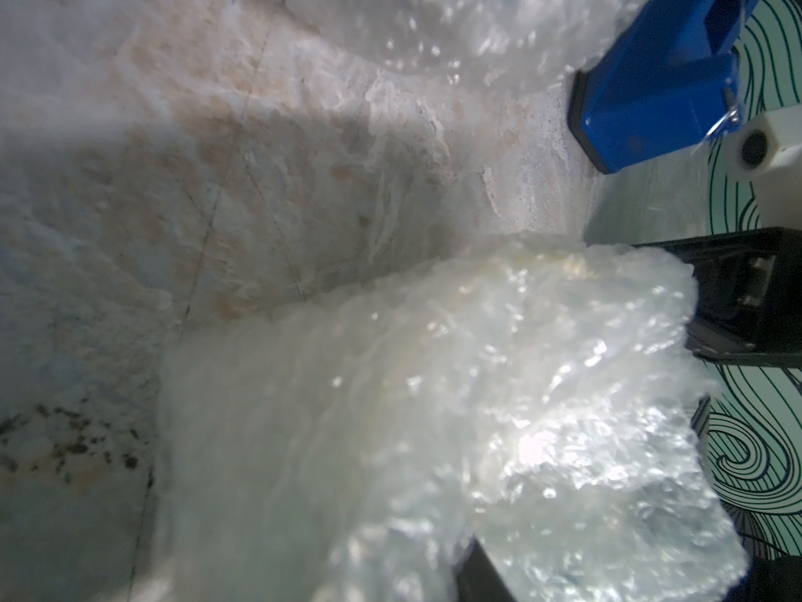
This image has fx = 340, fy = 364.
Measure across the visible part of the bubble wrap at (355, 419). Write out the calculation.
True size ≈ 15.3 cm
Edges: (162, 419), (688, 419)
Size in pixels = 688 - 162 = 526 px
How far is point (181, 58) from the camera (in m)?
0.087
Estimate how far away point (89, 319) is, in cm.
8.0
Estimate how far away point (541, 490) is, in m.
0.090
